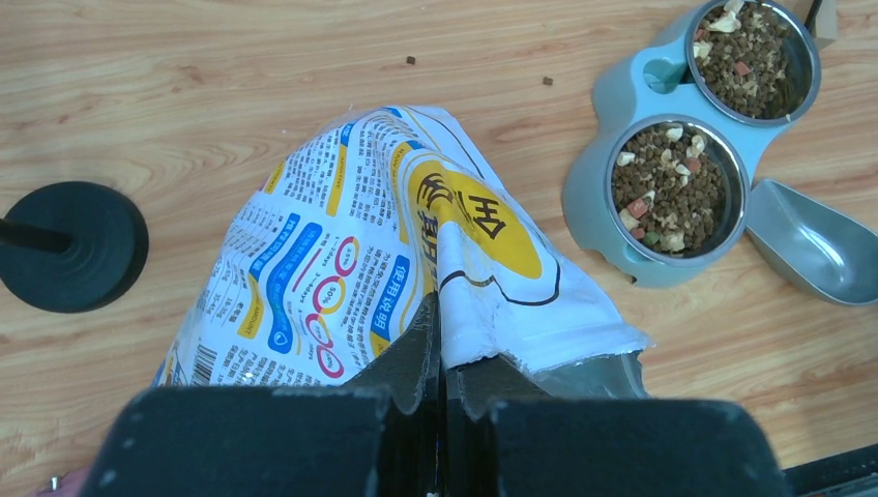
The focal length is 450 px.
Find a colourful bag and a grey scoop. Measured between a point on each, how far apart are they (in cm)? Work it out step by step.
Colourful bag: at (331, 249), depth ≈ 18.2 cm
Grey scoop: at (818, 249), depth ≈ 44.1 cm
Gap across the image ≈ 41.7 cm
Depth gap = 44.1 − 18.2 = 25.9 cm
Distance = √(gap across the image² + depth gap²) = √(41.7² + 25.9²) = 49.1 cm
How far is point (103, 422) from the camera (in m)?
0.357
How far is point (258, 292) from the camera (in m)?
0.184
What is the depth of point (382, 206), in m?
0.179
